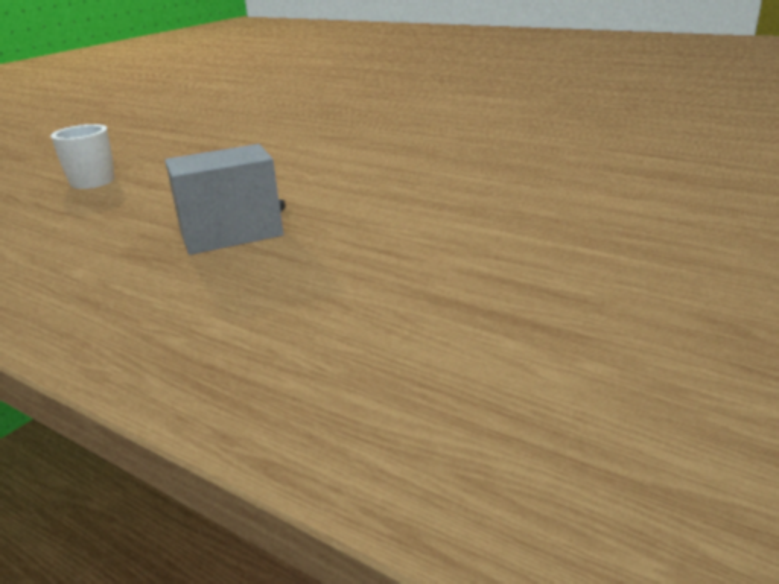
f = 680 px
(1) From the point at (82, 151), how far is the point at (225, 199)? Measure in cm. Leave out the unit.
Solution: 21.0
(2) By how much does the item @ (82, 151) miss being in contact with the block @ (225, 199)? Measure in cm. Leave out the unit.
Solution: 15.7
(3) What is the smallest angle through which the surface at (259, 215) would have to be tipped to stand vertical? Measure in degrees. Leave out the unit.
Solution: 0
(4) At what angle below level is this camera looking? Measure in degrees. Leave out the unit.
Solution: 29
